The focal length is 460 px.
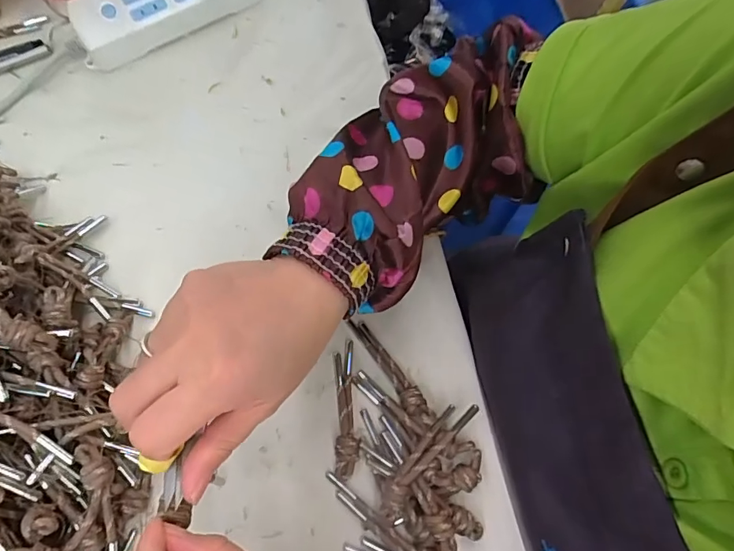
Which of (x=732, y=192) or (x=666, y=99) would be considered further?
(x=666, y=99)

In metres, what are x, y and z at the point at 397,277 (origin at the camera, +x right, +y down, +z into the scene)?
(0.017, 0.001, 0.267)

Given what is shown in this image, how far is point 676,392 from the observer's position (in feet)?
0.72

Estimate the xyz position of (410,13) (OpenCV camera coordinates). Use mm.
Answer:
(97, -596, 1056)

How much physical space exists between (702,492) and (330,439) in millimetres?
200

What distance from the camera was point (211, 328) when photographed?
0.658 ft

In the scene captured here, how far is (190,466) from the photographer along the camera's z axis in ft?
0.68

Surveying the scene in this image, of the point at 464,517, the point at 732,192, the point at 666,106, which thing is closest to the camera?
the point at 732,192

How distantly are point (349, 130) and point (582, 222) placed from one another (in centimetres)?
15.7

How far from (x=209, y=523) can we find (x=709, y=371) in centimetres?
28.8

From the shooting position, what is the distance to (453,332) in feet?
1.13

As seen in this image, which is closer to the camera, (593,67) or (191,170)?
(593,67)

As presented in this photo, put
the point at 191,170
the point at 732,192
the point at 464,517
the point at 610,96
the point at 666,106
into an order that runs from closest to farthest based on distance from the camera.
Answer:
the point at 732,192 < the point at 666,106 < the point at 610,96 < the point at 464,517 < the point at 191,170

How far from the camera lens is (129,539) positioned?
29.0 cm

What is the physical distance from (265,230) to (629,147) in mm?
253

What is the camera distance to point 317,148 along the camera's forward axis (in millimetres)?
398

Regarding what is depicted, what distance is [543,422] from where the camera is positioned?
0.28m

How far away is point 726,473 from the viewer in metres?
0.21

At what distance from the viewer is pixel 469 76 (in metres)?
0.31

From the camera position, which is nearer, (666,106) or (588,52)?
(666,106)

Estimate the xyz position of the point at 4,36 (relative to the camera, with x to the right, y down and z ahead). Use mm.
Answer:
(-368, -243, 444)

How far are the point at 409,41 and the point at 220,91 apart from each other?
0.80 metres

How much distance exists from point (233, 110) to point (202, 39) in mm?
91
